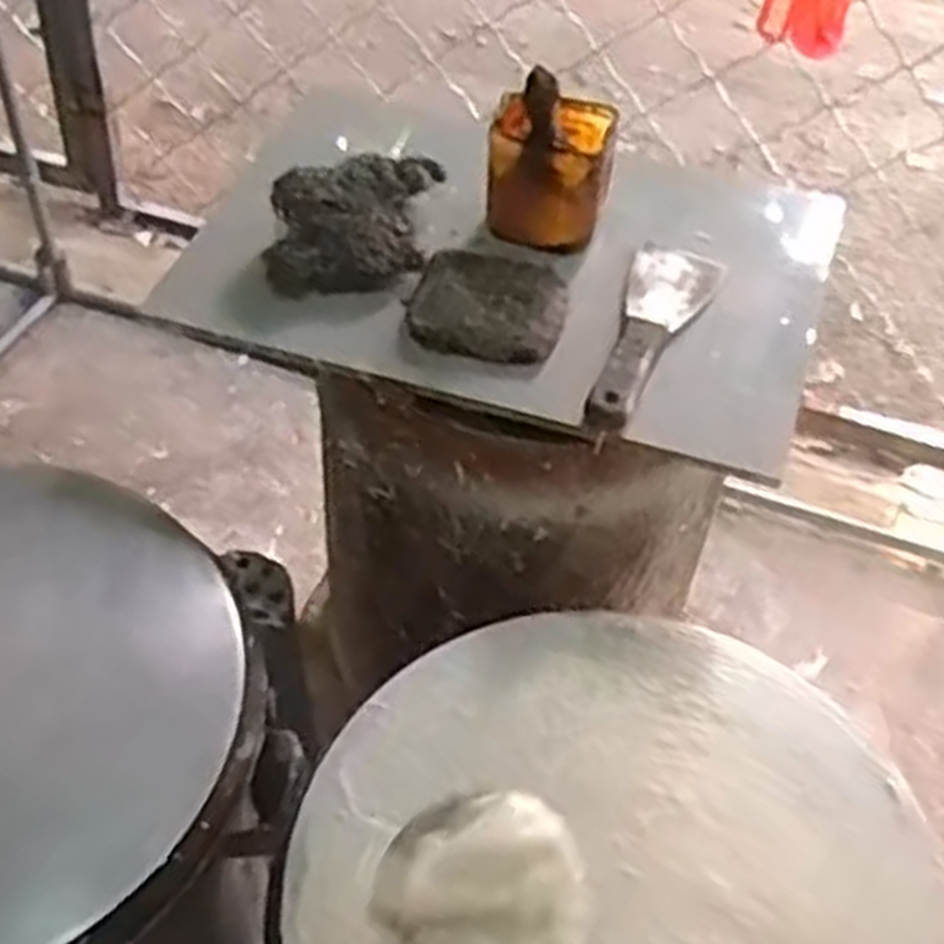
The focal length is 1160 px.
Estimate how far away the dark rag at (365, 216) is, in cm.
89.6
